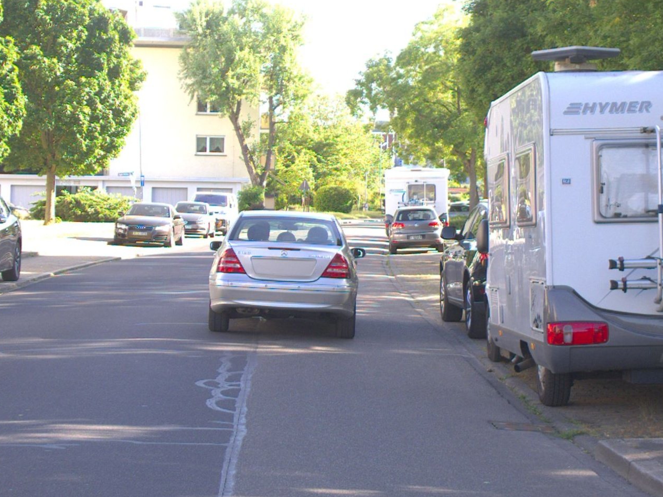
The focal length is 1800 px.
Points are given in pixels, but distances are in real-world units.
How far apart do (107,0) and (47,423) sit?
200 feet

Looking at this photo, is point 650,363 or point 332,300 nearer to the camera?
point 650,363

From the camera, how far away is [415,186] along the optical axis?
63.8m

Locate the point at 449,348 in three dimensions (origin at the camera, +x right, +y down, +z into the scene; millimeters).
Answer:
(1287, 1092, 19737)

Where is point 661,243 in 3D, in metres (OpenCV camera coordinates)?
(2.45, -0.04, 13.45)

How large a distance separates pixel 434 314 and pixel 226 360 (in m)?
8.69

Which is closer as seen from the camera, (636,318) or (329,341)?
(636,318)

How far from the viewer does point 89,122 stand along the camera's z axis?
71457 millimetres

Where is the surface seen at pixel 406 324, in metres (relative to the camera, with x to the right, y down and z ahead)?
(0.96, 0.97, 23.04)

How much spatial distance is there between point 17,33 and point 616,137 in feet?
177

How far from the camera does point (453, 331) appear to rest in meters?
22.3

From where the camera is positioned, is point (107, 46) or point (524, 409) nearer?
point (524, 409)

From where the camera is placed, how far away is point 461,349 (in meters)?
19.7

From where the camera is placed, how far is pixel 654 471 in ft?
34.9

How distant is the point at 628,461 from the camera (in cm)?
1137

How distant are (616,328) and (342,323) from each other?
6.80 m

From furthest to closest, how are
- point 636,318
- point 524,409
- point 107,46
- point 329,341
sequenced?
point 107,46 → point 329,341 → point 524,409 → point 636,318

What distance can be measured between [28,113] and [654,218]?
5163 centimetres

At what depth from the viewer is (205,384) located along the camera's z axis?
48.8 ft

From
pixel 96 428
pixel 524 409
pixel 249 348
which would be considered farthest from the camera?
pixel 249 348

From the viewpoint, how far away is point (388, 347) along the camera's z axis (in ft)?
63.9

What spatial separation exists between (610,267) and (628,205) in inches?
19.3

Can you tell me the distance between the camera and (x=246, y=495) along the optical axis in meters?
9.53
